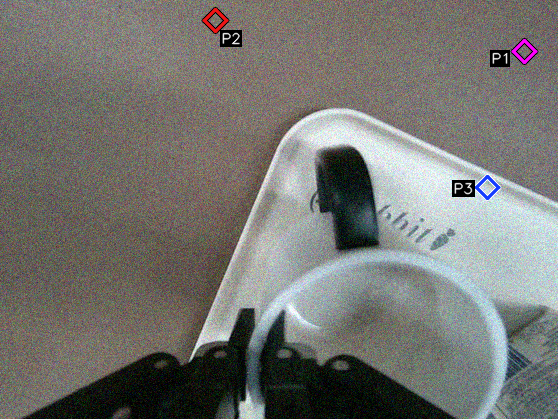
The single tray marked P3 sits 19 cm from the camera.
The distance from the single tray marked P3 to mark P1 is 7 cm.
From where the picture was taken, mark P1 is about 17 cm away.
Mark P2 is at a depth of 17 cm.
